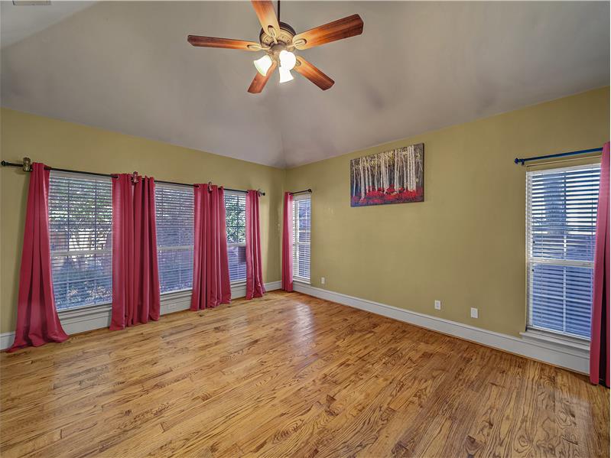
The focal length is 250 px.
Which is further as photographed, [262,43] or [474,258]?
[474,258]

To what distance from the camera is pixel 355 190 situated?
4155 millimetres

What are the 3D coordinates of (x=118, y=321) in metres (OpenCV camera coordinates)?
(-2.47, 1.22, 3.28)

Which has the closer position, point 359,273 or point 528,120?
point 528,120

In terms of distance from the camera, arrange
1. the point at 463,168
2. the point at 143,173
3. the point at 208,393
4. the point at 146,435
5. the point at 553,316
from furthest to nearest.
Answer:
the point at 143,173 > the point at 463,168 > the point at 553,316 > the point at 208,393 > the point at 146,435

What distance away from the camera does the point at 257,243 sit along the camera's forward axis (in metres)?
4.83

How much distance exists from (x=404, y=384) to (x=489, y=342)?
1413 mm

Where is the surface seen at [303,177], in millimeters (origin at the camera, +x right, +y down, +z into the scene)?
(-52, -1059, 5074)

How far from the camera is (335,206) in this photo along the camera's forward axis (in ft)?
14.8

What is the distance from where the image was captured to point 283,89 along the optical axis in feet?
11.4

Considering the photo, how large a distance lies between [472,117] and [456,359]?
2.72 m

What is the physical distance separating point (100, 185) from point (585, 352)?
5675 millimetres

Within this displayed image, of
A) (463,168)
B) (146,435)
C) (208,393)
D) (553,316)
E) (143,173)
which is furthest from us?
(143,173)

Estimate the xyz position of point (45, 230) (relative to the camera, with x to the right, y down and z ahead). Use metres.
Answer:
(-2.99, 0.02, 2.85)

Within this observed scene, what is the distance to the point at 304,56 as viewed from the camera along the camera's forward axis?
2.89m

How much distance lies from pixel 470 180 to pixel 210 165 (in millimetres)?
3912

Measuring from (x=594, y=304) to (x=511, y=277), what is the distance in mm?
627

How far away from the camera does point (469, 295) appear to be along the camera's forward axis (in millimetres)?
3003

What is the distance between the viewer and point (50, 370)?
2.34 m

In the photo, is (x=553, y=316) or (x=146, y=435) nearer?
(x=146, y=435)

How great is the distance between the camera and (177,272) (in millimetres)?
3993

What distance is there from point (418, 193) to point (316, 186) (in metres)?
1.97

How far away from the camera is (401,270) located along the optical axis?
3.63 metres
